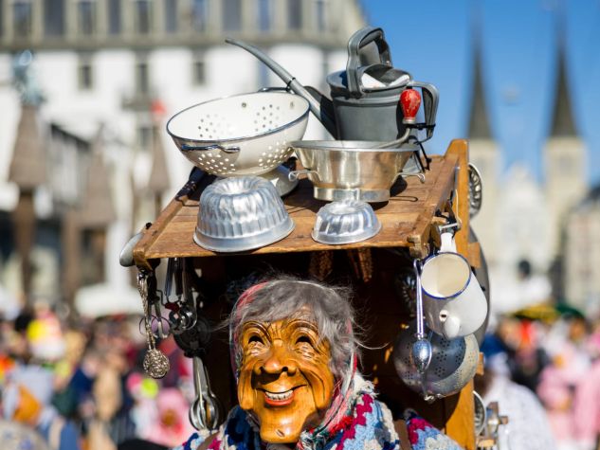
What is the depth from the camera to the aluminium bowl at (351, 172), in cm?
296.5
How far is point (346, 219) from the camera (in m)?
2.73
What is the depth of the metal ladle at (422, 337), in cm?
291.4
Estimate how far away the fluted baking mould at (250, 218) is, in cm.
276.0
